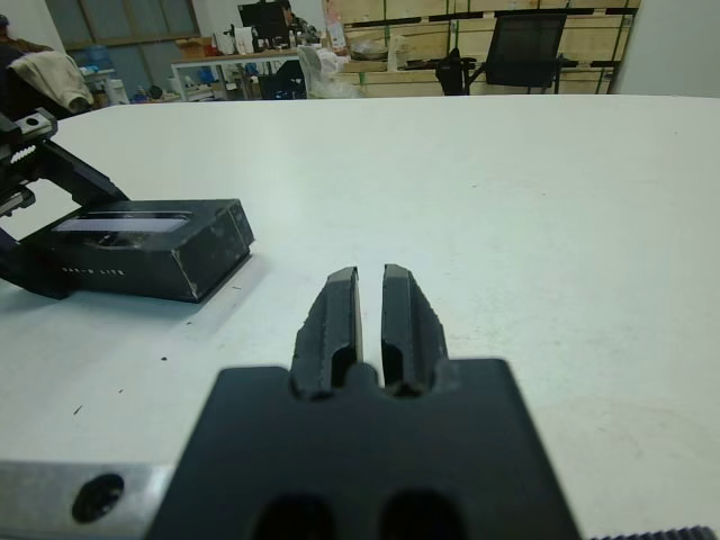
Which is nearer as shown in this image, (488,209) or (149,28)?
(488,209)

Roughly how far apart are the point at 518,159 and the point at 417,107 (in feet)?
0.91

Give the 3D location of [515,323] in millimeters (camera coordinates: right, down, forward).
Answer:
(59, 14, 138)

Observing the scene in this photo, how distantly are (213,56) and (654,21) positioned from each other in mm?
3343

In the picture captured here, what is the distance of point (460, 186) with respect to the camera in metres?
0.26

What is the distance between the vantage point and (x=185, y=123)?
0.53 meters

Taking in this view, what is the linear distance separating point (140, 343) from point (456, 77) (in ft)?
7.63

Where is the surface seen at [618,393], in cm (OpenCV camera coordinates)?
(8.1, 3.5, 11.0)

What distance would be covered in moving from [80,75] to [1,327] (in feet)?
7.14

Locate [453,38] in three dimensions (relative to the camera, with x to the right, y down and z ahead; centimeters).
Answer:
(55.3, -168.4, 223.5)

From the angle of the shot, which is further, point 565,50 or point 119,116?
point 565,50

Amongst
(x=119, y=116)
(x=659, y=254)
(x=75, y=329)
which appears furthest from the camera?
(x=119, y=116)

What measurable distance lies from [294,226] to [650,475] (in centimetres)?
20.5

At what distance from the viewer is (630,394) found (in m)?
0.11

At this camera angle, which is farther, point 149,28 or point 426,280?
point 149,28

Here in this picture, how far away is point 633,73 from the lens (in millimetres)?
1952

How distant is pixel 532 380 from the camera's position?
0.12 metres

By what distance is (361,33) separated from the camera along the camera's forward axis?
2439mm

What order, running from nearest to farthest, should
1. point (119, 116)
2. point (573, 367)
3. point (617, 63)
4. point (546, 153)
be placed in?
1. point (573, 367)
2. point (546, 153)
3. point (119, 116)
4. point (617, 63)

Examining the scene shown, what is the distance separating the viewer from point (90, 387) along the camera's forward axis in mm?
123

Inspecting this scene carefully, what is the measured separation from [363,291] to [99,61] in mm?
4664

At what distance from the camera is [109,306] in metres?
0.16

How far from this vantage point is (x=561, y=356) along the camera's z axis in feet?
0.41
